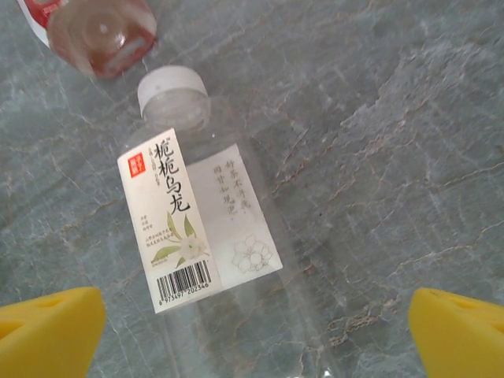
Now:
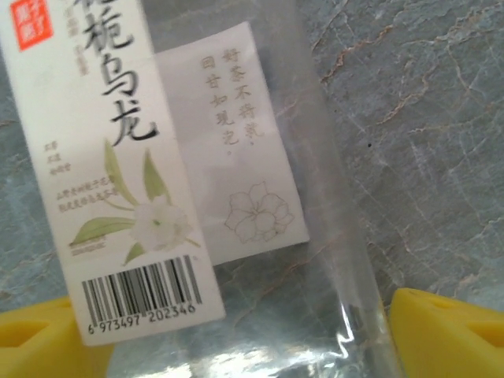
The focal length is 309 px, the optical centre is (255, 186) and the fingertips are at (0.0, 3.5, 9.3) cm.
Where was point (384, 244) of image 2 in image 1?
[332, 277]
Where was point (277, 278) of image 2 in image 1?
[263, 298]
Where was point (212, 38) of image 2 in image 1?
[218, 155]
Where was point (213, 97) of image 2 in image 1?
[221, 188]
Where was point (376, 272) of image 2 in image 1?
[327, 296]
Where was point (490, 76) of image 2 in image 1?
[392, 173]
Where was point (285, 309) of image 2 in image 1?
[268, 319]
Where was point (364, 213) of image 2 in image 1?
[318, 256]
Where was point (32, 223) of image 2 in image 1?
[120, 259]
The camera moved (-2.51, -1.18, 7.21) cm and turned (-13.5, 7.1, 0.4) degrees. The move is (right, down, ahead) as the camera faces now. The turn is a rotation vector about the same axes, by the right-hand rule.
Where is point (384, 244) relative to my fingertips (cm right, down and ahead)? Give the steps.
Match in image 1: (332, 277)
Lens distortion: small
With the camera's turn undone = (332, 277) rotated by (13.5, -7.1, -0.4) degrees = (290, 200)
Disparity in x = 290 - 384 = -94 px
Pixels from centre = 290 - 255 = 35 px
Depth = (focal length · move right - pixels from centre · move ahead) / disparity = (309 · (-2.51) - 35 · 7.21) / (-94) = (-775.59 - 252.35) / (-94) = -1027.94 / (-94) = 10.9 cm
Right of the camera = (x - centre x) · depth / focal length = (384 - 255) · 10.9 / 309 = 4.6 cm
Down from the camera = (y - centre y) · depth / focal length = (244 - 186) · 10.9 / 309 = 2.0 cm
From the fingertips = (right, down, depth) - fingertips = (4.6, 2.0, 10.9) - (0.0, 3.5, 9.3) = (4.6, -1.5, 1.6) cm
If I closed now, would that point be between the fingertips? no
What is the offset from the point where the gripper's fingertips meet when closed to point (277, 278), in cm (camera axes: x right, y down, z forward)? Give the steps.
Match in image 1: (263, 298)
Lens distortion: small
With the camera's turn undone = (263, 298) rotated by (13.5, -7.1, -0.4) degrees = (226, 221)
Disparity in y = 221 - 278 = -57 px
Pixels from centre = 221 - 186 = 35 px
Depth = (focal length · move down - pixels from centre · move ahead) / disparity = (309 · (-1.18) - 35 · 7.21) / (-57) = (-364.62 - 252.35) / (-57) = -616.97 / (-57) = 10.8 cm
Right of the camera = (x - centre x) · depth / focal length = (277 - 255) · 10.8 / 309 = 0.8 cm
Down from the camera = (y - centre y) · depth / focal length = (278 - 186) · 10.8 / 309 = 3.2 cm
From the fingertips = (right, down, depth) - fingertips = (0.8, 3.2, 10.8) - (0.0, 3.5, 9.3) = (0.8, -0.3, 1.5) cm
If I closed now, would that point be between the fingertips? maybe
